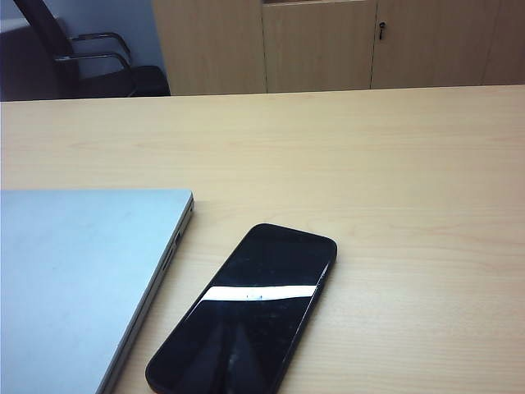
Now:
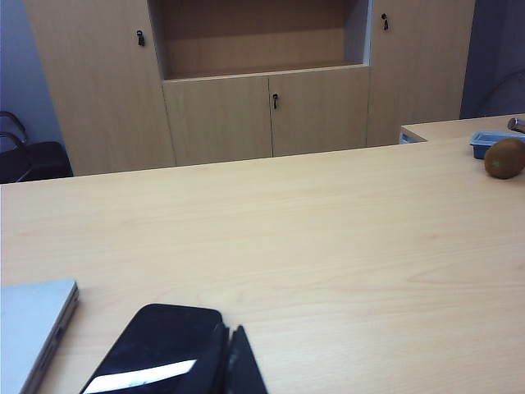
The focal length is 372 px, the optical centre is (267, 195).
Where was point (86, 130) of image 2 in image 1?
[185, 54]
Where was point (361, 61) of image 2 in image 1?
out of view
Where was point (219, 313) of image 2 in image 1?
[334, 242]
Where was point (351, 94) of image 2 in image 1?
[473, 26]
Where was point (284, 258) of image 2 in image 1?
[401, 196]
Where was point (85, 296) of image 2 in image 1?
[198, 208]
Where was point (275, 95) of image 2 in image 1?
[382, 24]
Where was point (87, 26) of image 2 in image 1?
out of view
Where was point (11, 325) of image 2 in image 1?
[136, 225]
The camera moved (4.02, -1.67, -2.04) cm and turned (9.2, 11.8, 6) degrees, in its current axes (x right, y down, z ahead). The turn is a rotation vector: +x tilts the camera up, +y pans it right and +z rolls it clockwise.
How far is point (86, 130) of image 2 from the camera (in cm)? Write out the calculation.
In image 1: (185, 54)
Lens distortion: small
Corrected for the turn = (185, 54) rotated by (-9.2, -11.8, -6) degrees = (94, 125)
Parallax in x = 94 - 86 = 8 px, too small to triangulate
Depth ≈ 180.9 cm
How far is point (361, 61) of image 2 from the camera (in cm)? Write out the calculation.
In image 1: out of view, so can't triangulate
Depth ≈ 195.5 cm
